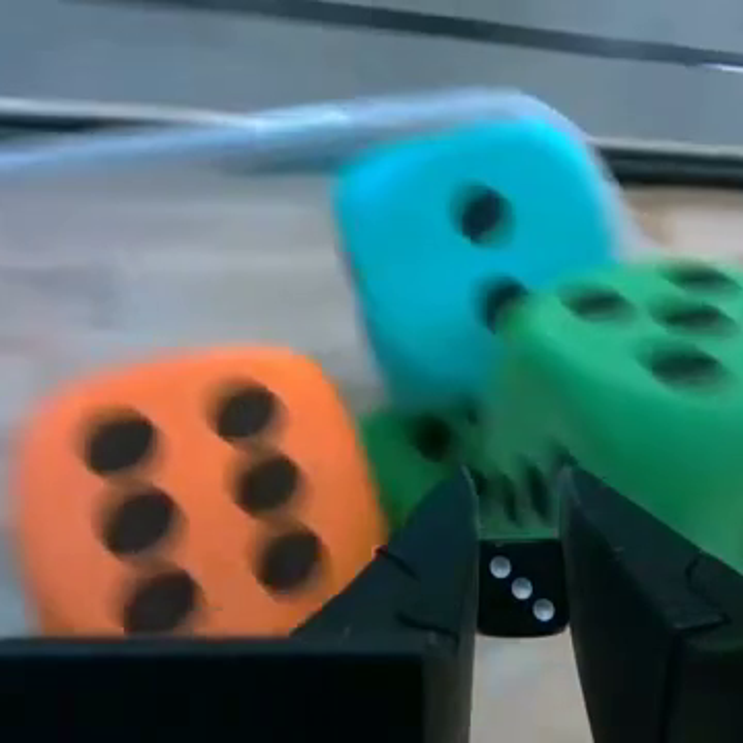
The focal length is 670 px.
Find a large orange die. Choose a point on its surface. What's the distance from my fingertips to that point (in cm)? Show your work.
Where the fingertips would meet: at (521, 494), depth ~ 11.0 cm
Large orange die: at (199, 519), depth ~ 15.0 cm
Forward = object depth - fingertip depth = 15.0 - 11.0 = 4.0 cm
Right of the fingertips ~ -6.9 cm
Down from the fingertips ~ 1.3 cm
Straight-line distance = sqrt(forward**2 + right**2 + down**2) = sqrt(4.0**2 + (-6.9)**2 + 1.3**2) = 8.1 cm
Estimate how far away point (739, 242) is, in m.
0.485
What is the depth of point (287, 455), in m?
0.162
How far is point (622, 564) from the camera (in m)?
0.072
